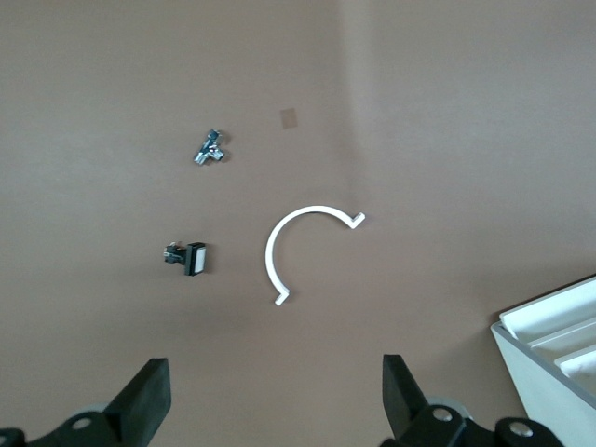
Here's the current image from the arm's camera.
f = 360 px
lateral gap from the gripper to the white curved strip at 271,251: Left: 0.038 metres
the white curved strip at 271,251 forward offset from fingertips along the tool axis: 0.415 metres
